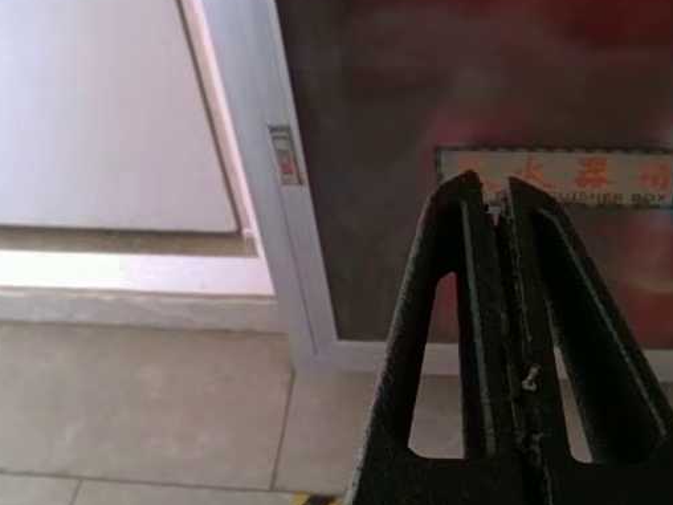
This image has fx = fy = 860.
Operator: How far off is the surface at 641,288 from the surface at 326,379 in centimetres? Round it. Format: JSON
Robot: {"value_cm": 55}
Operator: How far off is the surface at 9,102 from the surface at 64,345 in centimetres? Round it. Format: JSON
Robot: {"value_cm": 45}
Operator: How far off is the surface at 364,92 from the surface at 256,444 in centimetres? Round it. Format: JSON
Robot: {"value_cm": 66}
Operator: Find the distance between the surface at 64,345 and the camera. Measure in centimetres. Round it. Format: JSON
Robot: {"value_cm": 150}
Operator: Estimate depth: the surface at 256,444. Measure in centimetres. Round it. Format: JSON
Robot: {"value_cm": 133}
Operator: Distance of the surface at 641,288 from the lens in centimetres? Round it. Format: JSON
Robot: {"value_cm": 102}
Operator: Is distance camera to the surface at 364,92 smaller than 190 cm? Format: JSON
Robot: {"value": true}
